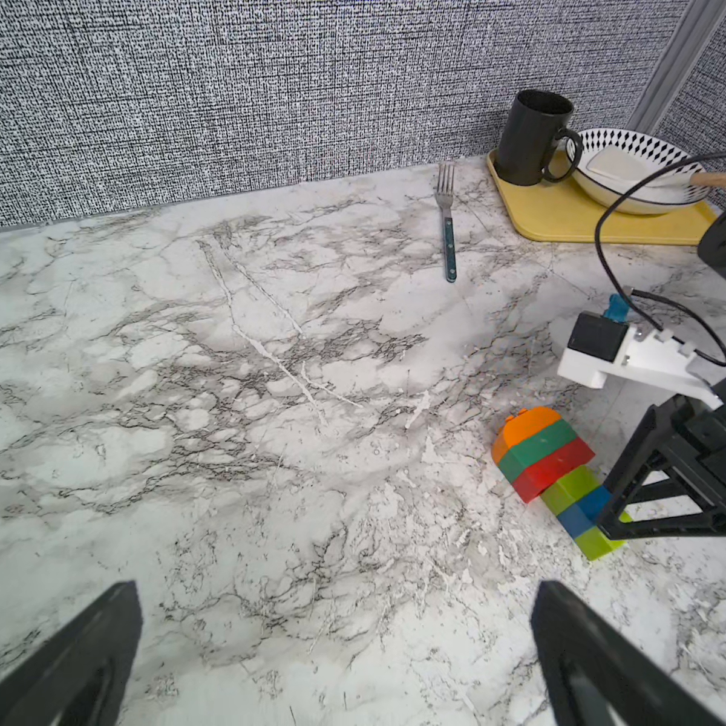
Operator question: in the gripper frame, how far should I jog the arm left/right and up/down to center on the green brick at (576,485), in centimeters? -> To line the gripper up with the green brick at (576,485) in its own frame, it should move 19.2 cm to the right and 12.8 cm down.
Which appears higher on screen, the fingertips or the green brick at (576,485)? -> The green brick at (576,485) is higher in the photo.
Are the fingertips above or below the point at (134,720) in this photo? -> The fingertips appear above the point at (134,720) in the photo.
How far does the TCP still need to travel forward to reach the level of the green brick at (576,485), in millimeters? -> Around 181 mm to go.
